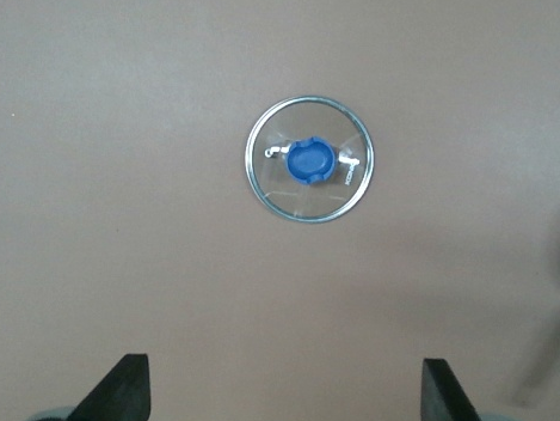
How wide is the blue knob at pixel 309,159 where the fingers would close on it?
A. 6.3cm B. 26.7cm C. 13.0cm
A

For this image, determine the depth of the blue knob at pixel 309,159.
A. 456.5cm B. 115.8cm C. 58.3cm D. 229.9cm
C

